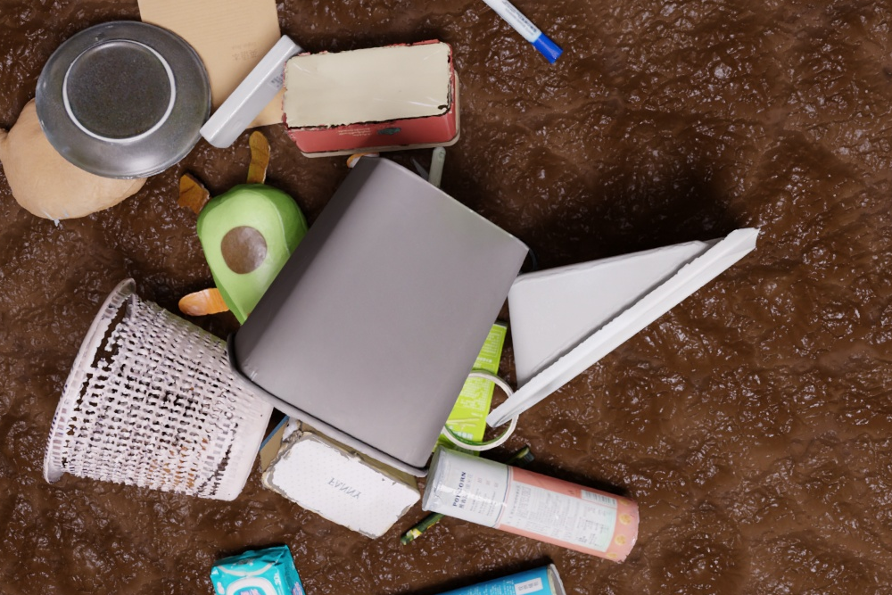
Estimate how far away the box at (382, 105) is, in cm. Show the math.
Opposite edges: (283, 104), (459, 89)
Real size across the line of sight ≈ 17.3 cm
Apparent size = √((459 - 283)² + (104 - 89)²) = 177 px
Focal length ≈ 820 px
Distance from the camera = focal length × real size / apparent size = 820 × 17.3 / 177 = 80.1 cm
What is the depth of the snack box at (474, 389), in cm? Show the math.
Opposite edges: (505, 324), (447, 447)
Real size across the line of sight ≈ 14.7 cm
Apparent size = √((505 - 447)² + (447 - 324)²) = 136 px
Distance from the camera = focal length × real size / apparent size = 820 × 14.7 / 136 = 88.6 cm
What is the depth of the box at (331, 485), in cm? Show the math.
Opposite edges: (264, 444), (405, 513)
Real size across the line of sight ≈ 16.9 cm
Apparent size = √((405 - 264)² + (513 - 444)²) = 157 px
Distance from the camera = focal length × real size / apparent size = 820 × 16.9 / 157 = 88.3 cm
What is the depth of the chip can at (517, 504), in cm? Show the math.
Opposite edges: (428, 476), (637, 534)
Real size across the line of sight ≈ 22.7 cm
Apparent size = √((637 - 428)² + (534 - 476)²) = 217 px
Distance from the camera = focal length × real size / apparent size = 820 × 22.7 / 217 = 85.8 cm
